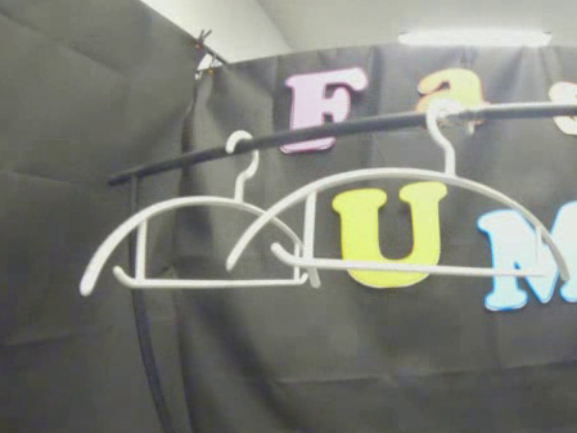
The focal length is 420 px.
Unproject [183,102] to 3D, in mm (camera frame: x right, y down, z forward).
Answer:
(-420, -466, 1449)

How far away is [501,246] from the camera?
94.0 centimetres

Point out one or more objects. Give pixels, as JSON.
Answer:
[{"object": "rail", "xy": [530, 112]}]

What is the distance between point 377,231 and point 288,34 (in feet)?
8.820

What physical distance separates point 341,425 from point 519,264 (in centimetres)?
66.3

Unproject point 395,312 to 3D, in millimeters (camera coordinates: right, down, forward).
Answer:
(248, 262, 932)

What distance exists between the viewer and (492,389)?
2.574ft

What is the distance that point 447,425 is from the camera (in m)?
0.800

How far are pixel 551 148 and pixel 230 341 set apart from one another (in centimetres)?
109.1

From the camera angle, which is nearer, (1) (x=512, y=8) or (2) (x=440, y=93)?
(2) (x=440, y=93)

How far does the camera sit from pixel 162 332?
3.876ft

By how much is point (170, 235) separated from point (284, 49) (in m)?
2.374

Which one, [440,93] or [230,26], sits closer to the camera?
[440,93]

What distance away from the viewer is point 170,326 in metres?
1.210

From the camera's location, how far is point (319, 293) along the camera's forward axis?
40.41 inches

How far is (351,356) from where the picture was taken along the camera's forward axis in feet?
3.102

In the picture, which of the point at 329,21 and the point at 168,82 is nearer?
the point at 168,82

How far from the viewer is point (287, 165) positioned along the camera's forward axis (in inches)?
49.65
